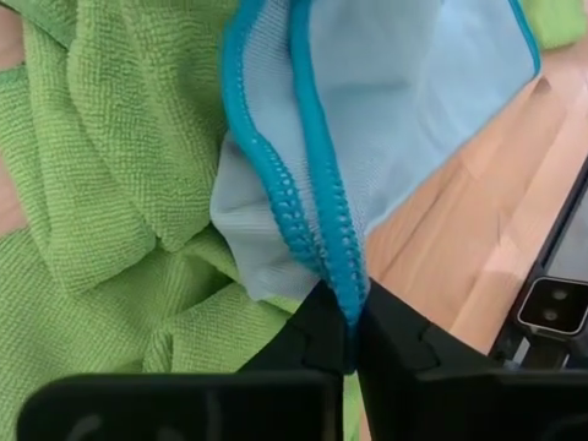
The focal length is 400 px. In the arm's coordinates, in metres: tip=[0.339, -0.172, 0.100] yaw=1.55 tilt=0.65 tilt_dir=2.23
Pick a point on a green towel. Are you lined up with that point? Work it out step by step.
Green towel: at (102, 293)
Going straight down, the gripper lands at: (290, 282)
Offset right in the picture ≈ -0.057 m
Offset up in the picture ≈ -0.005 m
Picture right, in the arm's axes = (cos(yaw), sin(yaw)) = (cos(1.55), sin(1.55)) = (0.021, 1.000)
Picture up, in the arm's axes = (-sin(yaw), cos(yaw)) = (-1.000, 0.021)
Move = offset right * picture right + offset up * picture up = -0.057 * (0.021, 1.000) + (-0.005) * (-1.000, 0.021) = (0.004, -0.057) m
Goal = tip + move = (0.339, -0.172) + (0.004, -0.057) = (0.343, -0.229) m
Distance to move = sqrt(0.004^2 + (-0.057)^2) = 0.057 m
Lined up (within 0.02 m)? 0.057 >= 0.02, so no
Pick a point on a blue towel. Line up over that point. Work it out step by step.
Blue towel: at (369, 81)
Going straight down, the gripper lands at: (290, 282)
Offset right in the picture ≈ 0.026 m
Offset up in the picture ≈ 0.074 m
Picture right, in the arm's axes = (cos(yaw), sin(yaw)) = (cos(1.55), sin(1.55)) = (0.021, 1.000)
Picture up, in the arm's axes = (-sin(yaw), cos(yaw)) = (-1.000, 0.021)
Move = offset right * picture right + offset up * picture up = 0.026 * (0.021, 1.000) + 0.074 * (-1.000, 0.021) = (-0.073, 0.028) m
Goal = tip + move = (0.339, -0.172) + (-0.073, 0.028) = (0.266, -0.144) m
Distance to move = sqrt((-0.073)^2 + 0.028^2) = 0.078 m
Lined up before the move (within 0.02 m)? 0.078 >= 0.02, so no
